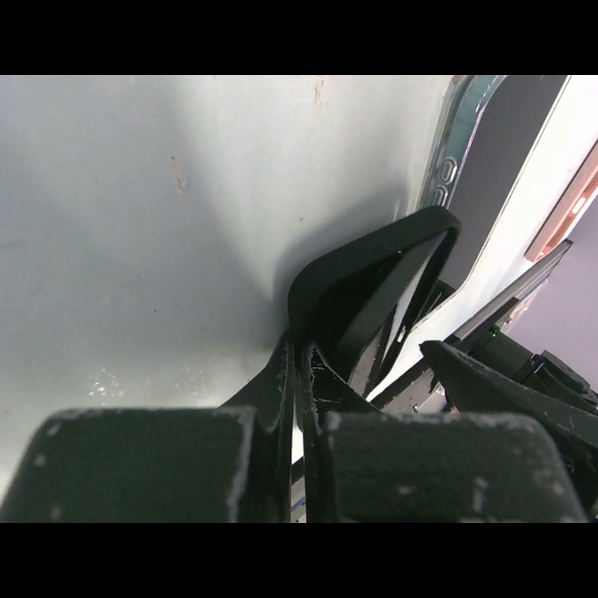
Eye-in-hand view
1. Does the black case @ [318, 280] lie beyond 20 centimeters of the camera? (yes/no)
no
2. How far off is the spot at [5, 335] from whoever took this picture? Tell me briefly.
Maybe 7.2 centimeters.
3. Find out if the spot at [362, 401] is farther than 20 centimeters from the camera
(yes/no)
no
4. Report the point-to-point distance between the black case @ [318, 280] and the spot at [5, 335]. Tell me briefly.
Looks like 8.4 centimeters.
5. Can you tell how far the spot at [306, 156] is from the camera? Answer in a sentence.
I'd say 9.9 centimeters.
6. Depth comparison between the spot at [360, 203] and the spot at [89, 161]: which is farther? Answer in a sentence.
That would be the spot at [360, 203].
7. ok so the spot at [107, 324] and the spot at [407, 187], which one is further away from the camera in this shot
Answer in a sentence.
That would be the spot at [407, 187].
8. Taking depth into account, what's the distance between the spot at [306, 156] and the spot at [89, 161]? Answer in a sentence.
My estimate is 5.4 centimeters.
